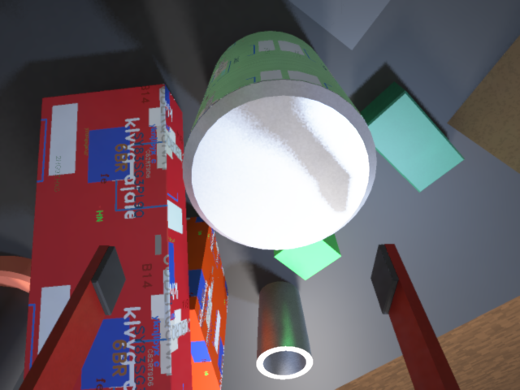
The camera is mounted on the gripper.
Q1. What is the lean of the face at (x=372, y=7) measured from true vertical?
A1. 90 deg

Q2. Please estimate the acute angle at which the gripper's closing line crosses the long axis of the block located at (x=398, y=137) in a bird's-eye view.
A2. 43 deg

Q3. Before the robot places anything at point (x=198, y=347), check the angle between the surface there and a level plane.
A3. 0 deg

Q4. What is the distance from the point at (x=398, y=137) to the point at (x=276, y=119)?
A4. 13.0 cm

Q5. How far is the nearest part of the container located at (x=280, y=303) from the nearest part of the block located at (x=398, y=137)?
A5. 13.6 cm

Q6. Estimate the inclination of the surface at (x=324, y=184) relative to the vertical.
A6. 90 deg

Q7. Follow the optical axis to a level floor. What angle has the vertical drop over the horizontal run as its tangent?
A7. 57 deg

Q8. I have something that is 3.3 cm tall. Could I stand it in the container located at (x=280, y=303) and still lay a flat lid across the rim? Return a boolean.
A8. True

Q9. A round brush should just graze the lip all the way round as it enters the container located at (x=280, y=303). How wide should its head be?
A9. 3.4 cm

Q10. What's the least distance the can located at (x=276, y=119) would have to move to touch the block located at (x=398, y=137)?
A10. 2.1 cm

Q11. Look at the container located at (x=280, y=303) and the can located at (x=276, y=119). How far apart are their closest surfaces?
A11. 13.2 cm

